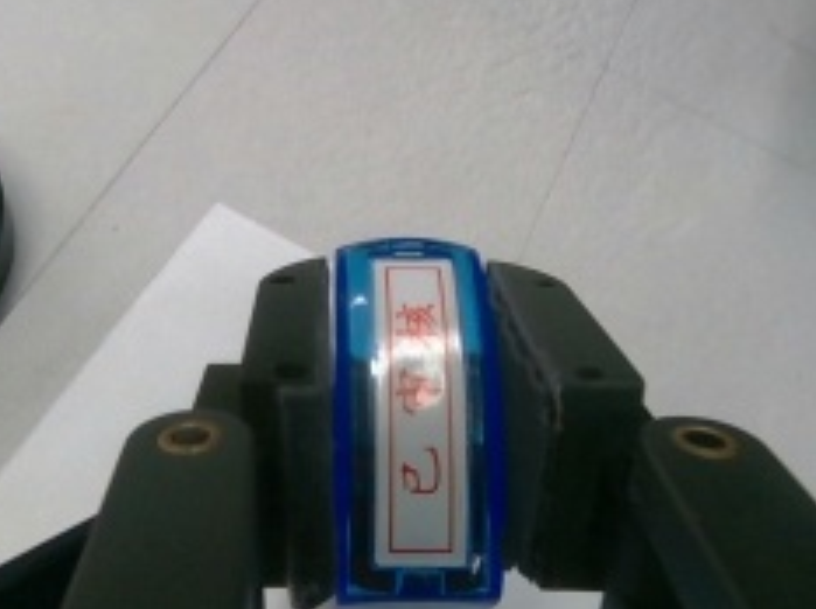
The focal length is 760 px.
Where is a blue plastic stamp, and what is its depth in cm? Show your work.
Position in the image: (418, 435)
Opposite edges: (337, 437), (499, 437)
Apparent size = 499 - 337 = 162 px
True size ~ 1.9 cm
Distance from the camera = focal length * true size / apparent size = 760 * 1.9 / 162 = 8.9 cm
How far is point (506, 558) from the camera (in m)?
0.093
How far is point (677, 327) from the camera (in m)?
0.183
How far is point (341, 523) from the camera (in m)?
0.090
